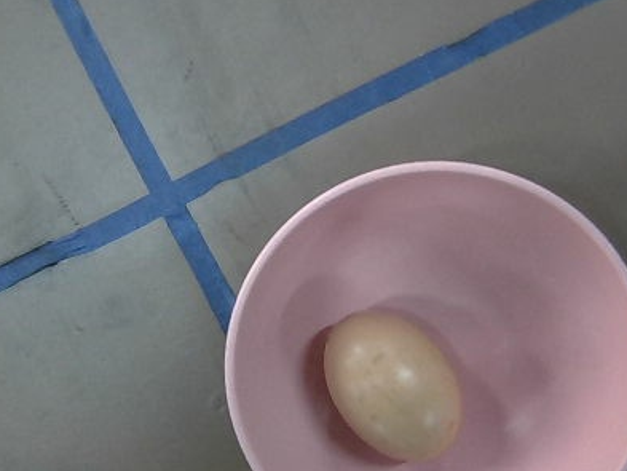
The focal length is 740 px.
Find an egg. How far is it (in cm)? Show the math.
Pixel: (393, 385)
Endpoints: (348, 318), (438, 454)
Size in pixels = sqrt((438 - 348)^2 + (454 - 318)^2) = 163 px
Real size ≈ 5.5 cm
Depth = focal length * real size / size in pixels = 740 * 5.5 / 163 = 25.0 cm
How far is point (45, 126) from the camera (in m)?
0.277
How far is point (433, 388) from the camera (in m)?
0.247
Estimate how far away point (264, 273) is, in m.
0.229
